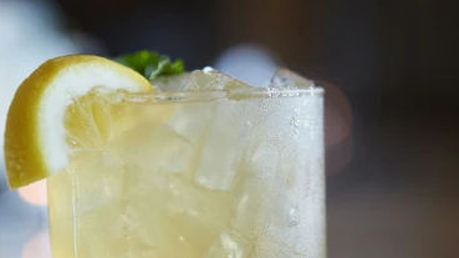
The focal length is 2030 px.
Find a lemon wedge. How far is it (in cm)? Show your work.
Location: (65, 114)
Opposite edges: (5, 165), (122, 65)
Apparent span = √((122 − 5)² + (165 − 65)²) = 154 px
Actual span ≈ 4.5 cm
Depth = focal length × actual span ÷ apparent span = 2030 × 4.5 ÷ 154 = 59.3 cm
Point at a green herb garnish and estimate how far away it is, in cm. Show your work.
Location: (152, 64)
Opposite edges: (116, 57), (184, 69)
Apparent span = √((184 − 116)² + (69 − 57)²) = 69 px
Actual span ≈ 2.1 cm
Depth = focal length × actual span ÷ apparent span = 2030 × 2.1 ÷ 69 = 61.8 cm
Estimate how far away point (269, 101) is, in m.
0.598
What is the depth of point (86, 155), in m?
0.599
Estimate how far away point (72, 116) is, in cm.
59.4
